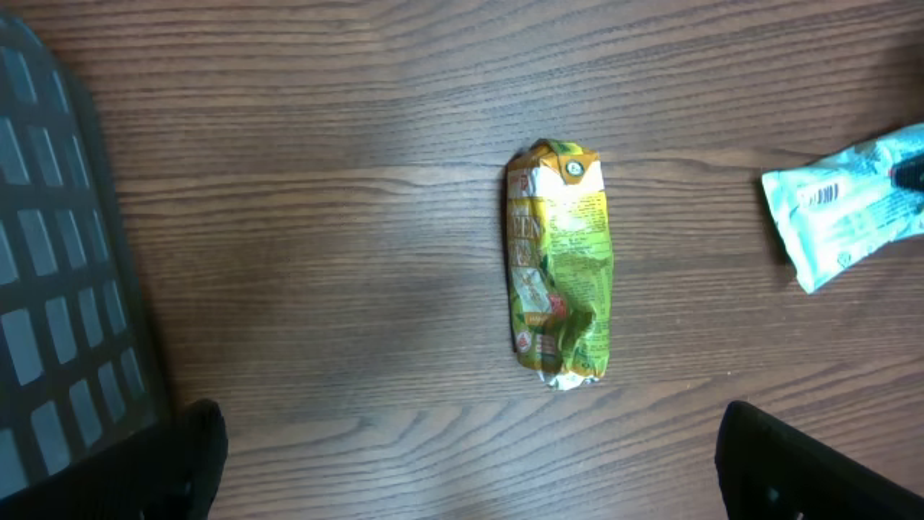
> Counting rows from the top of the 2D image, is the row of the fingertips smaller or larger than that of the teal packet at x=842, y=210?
larger
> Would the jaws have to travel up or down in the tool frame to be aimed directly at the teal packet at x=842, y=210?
down
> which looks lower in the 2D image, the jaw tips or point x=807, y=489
point x=807, y=489
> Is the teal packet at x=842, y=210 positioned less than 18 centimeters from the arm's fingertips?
no
